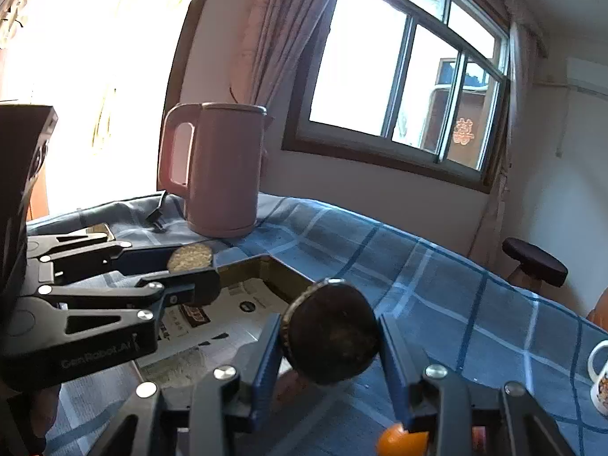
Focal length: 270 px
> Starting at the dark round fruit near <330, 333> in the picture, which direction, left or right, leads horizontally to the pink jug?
Left
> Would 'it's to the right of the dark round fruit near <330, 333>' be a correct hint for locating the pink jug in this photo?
No
